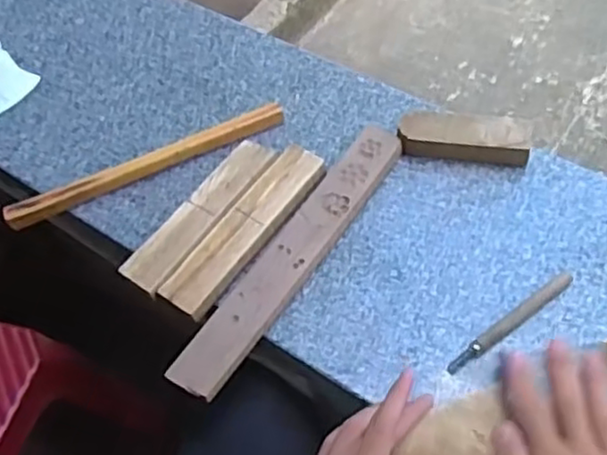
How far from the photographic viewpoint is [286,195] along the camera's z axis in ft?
2.15

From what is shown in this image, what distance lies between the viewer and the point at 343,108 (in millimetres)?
732

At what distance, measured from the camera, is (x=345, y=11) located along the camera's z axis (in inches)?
80.40

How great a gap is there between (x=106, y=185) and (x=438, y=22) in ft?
5.01

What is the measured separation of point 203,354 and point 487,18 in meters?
1.68

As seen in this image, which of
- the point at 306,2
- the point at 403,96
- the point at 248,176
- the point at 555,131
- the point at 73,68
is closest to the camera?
the point at 248,176

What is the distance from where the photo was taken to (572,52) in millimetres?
1868

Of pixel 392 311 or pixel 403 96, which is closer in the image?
pixel 392 311

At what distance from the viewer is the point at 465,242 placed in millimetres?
628

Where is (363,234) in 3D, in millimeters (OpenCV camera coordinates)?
(55, 6, 644)

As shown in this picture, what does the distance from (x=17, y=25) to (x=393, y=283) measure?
0.57 m

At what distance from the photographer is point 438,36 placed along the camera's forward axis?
1.98m

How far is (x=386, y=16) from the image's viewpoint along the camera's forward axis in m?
2.03

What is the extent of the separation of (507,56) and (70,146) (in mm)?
1447

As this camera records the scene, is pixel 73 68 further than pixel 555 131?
No

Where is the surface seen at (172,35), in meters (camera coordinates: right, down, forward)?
(-0.152, -0.224, 0.827)

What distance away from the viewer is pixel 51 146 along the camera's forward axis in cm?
75.0

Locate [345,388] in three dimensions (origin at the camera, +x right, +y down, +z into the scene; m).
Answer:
(0.034, 0.129, 0.569)

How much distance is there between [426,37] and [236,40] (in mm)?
1279

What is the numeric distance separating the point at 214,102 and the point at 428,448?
42.3 cm

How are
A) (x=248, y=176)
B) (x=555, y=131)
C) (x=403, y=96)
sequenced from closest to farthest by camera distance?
(x=248, y=176)
(x=403, y=96)
(x=555, y=131)

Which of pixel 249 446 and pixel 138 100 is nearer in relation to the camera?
pixel 249 446

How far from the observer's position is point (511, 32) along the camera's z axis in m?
1.94
